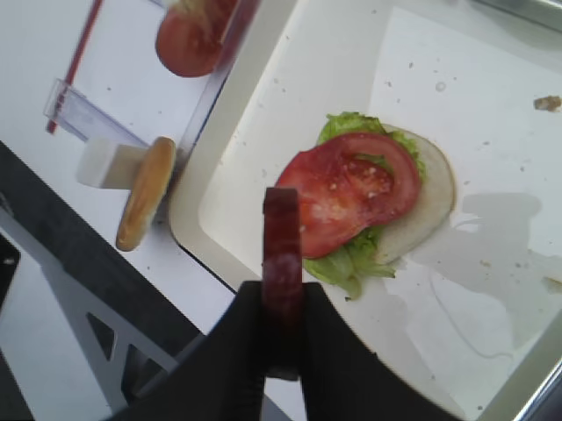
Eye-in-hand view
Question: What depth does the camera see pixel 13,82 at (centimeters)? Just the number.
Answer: 43.9

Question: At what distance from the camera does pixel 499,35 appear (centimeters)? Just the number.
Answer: 24.4

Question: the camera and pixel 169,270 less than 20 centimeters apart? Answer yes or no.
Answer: No

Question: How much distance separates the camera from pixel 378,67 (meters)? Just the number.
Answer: 0.275

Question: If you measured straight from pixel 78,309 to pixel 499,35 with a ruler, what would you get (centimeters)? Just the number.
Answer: 41.6

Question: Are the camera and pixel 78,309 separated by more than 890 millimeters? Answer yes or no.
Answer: No

